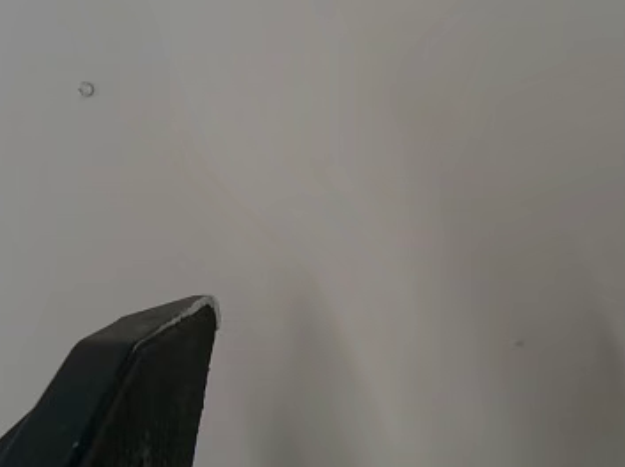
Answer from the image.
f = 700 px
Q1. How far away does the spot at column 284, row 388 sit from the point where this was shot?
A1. The camera is 13.1cm from the spot at column 284, row 388.

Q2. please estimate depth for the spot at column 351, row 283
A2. Estimated at 13.3cm.

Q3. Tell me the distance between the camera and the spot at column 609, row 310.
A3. It's 11.8cm away.

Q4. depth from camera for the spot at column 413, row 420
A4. Somewhere near 12.4cm.

